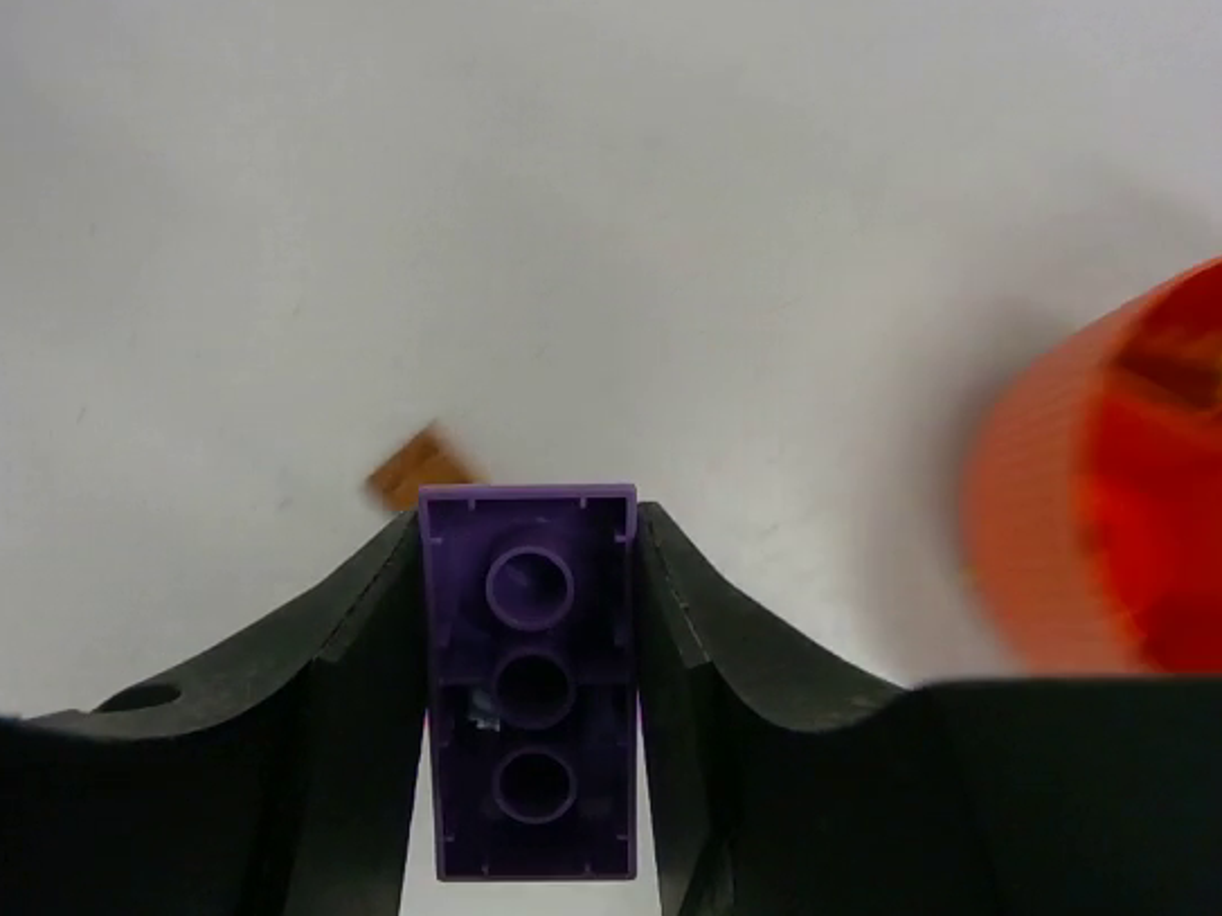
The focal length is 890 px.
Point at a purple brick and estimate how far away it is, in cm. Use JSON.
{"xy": [525, 561], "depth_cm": 13.2}
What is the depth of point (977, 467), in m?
0.283
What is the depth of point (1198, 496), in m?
0.235
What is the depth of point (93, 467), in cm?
31.9
